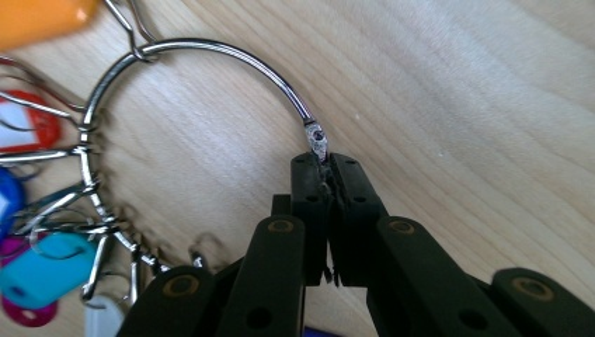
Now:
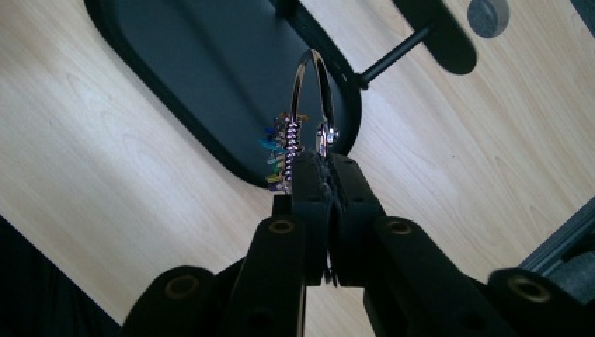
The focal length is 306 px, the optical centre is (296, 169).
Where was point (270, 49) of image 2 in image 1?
out of view
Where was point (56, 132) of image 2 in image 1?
out of view
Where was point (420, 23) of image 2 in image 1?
moved
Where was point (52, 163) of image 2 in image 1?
out of view
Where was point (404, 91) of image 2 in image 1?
out of view
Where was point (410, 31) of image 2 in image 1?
out of view
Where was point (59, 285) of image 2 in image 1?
out of view
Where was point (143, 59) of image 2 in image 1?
out of view
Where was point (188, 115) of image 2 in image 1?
out of view
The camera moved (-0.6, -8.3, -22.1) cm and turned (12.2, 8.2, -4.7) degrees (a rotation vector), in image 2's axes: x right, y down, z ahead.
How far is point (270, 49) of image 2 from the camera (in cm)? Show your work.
Match in image 1: out of view, so can't triangulate
Depth by eye ≈ 30.4 cm
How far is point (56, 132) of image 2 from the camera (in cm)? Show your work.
Match in image 1: out of view, so can't triangulate
Depth by eye ≈ 29.3 cm
